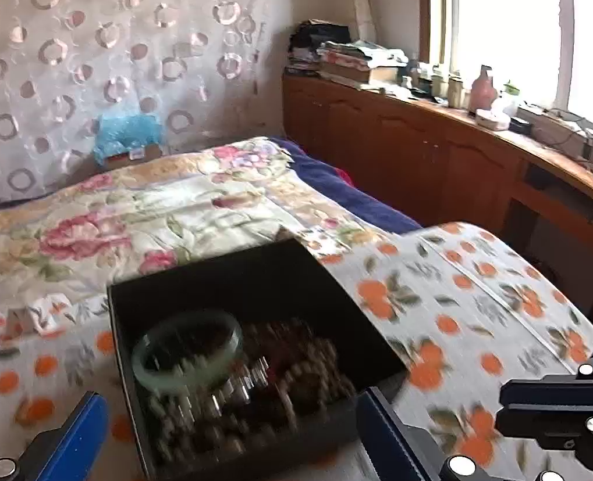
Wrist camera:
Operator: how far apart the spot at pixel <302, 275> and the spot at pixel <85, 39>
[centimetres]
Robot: It comes to 187.9 centimeters.
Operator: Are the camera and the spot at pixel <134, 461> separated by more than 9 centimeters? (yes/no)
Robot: Yes
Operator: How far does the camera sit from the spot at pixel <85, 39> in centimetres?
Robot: Maybe 138.4 centimeters.
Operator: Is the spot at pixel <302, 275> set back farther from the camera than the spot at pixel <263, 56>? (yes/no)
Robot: No
